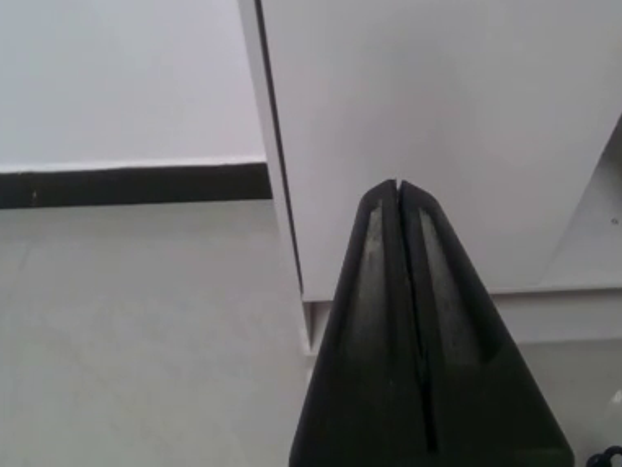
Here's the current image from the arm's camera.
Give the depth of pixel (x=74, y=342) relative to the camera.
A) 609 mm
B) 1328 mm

A

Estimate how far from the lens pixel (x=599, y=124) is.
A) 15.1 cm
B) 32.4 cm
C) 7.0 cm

B

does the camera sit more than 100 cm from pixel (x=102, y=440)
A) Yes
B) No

B

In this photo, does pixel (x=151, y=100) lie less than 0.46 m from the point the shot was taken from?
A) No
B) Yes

A

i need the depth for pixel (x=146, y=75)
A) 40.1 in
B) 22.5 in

B

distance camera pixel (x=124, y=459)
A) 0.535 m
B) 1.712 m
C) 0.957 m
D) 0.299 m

A

